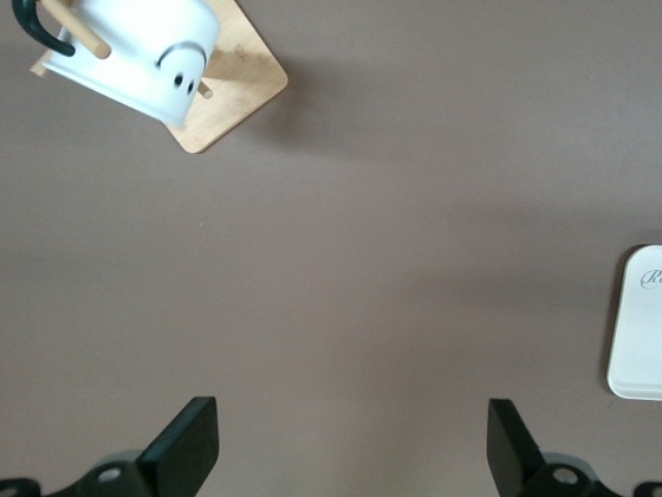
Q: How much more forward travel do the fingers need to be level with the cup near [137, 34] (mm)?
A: 145 mm
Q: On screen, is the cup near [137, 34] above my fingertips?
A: yes
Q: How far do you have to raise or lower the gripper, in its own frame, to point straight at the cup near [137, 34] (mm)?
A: up: 189 mm
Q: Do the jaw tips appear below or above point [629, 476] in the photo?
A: above
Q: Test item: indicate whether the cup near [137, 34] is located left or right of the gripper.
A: left
